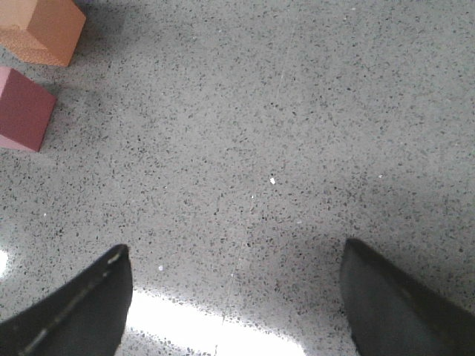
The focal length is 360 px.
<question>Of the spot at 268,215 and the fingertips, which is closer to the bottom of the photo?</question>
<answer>The fingertips are closer to the bottom edge than the spot at 268,215.</answer>
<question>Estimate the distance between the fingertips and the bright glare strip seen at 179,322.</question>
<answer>Around 19.6 cm, I'd say.</answer>
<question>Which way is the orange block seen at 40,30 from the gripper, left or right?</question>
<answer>My answer: left.</answer>
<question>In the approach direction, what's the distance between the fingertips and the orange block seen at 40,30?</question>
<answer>Estimated 26.8 cm.</answer>
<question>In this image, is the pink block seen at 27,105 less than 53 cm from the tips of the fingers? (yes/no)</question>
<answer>yes</answer>
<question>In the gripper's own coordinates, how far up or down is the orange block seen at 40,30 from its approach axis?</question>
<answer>The gripper should go 7.2 cm up.</answer>
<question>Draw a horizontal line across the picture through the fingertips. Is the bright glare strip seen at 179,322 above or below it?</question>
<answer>In the picture, the bright glare strip seen at 179,322 is below the fingertips.</answer>
